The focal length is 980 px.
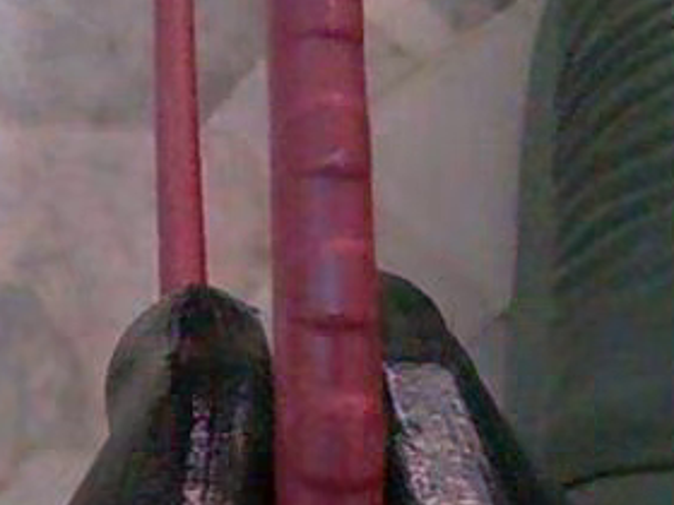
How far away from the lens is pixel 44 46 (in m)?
0.88

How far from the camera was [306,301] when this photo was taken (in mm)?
63

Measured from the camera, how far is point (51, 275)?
2.608 feet

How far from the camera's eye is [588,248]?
0.54 meters

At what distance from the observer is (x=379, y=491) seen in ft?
0.21

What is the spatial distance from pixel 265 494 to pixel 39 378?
0.74m

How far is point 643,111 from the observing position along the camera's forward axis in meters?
0.53

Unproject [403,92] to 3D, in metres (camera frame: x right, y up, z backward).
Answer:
(0.059, 0.152, -0.939)

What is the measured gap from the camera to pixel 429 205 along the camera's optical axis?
0.90 m

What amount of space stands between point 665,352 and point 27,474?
47.9cm

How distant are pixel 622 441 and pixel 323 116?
45.2 centimetres

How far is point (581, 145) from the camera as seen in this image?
572 millimetres

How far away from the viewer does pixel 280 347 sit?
0.07 m

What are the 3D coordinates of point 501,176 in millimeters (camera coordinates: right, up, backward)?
(147, 70, -922)

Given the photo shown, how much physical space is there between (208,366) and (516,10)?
987mm

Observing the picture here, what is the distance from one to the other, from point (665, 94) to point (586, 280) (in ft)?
0.34

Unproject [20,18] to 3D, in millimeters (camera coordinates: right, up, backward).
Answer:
(-301, 223, -892)

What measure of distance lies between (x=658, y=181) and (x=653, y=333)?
76mm
